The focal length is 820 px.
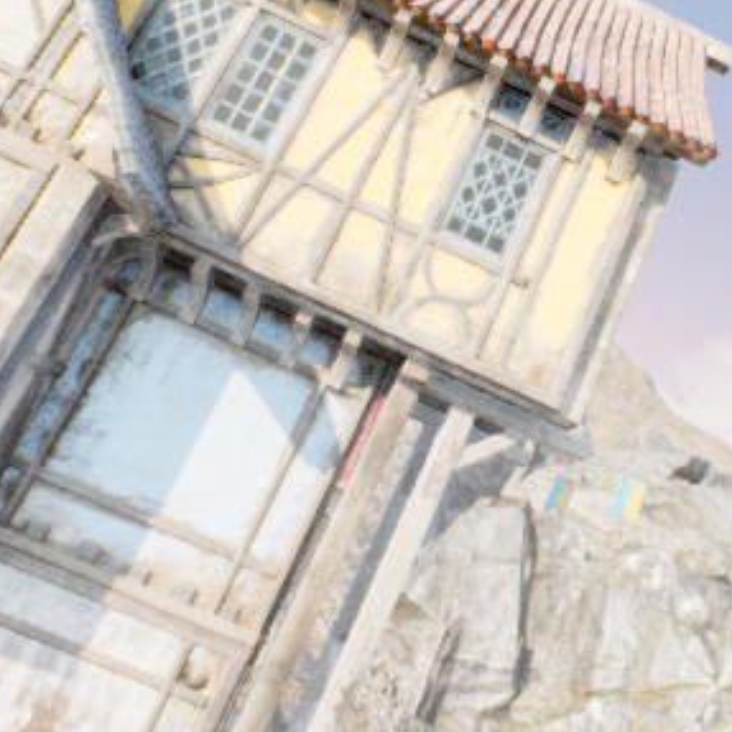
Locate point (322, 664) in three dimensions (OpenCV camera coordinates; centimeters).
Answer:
(-41, 352, 1029)

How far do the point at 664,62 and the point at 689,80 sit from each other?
0.53 meters

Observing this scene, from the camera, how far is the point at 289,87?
314 inches

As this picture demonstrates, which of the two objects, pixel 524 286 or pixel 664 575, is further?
pixel 664 575

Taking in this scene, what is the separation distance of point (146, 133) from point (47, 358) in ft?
7.10

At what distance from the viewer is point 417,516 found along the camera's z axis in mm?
7850

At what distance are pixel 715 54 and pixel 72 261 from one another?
849 centimetres

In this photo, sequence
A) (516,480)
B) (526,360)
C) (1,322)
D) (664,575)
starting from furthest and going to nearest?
(516,480), (664,575), (526,360), (1,322)

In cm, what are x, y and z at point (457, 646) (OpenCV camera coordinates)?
(488, 1374, 4139)

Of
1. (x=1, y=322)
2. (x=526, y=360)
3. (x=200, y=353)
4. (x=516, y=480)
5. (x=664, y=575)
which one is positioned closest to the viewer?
(x=1, y=322)

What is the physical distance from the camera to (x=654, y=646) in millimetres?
37069

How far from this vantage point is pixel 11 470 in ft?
26.3

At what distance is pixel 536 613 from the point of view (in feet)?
139

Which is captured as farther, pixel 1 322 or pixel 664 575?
pixel 664 575

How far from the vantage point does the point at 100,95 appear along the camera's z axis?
7589 millimetres

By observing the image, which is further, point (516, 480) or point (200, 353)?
point (516, 480)

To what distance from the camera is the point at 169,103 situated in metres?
7.93

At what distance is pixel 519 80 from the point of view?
801 centimetres

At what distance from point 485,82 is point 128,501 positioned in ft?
17.0

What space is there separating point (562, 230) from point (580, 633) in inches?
1424

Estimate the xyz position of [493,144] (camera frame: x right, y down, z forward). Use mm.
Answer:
(1314, -2247, 7960)

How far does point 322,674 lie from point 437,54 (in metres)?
7.26

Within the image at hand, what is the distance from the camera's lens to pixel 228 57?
7965 millimetres
